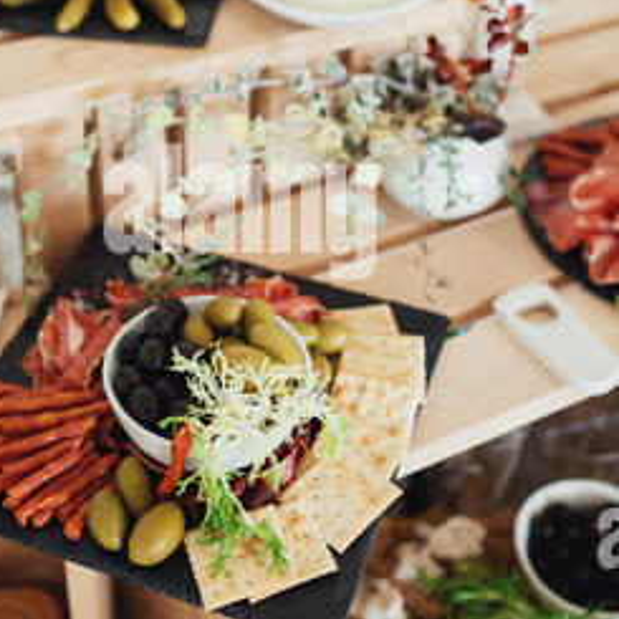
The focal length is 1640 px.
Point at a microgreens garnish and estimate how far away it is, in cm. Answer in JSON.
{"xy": [241, 433], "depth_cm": 100.6}
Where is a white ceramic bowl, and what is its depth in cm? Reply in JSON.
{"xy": [145, 433], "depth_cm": 102.6}
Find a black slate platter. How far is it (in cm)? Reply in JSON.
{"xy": [168, 577], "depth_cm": 101.4}
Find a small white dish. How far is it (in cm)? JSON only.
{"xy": [319, 18], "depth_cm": 121.4}
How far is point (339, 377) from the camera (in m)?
1.112
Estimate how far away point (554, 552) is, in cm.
135.4
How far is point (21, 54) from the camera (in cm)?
119.7
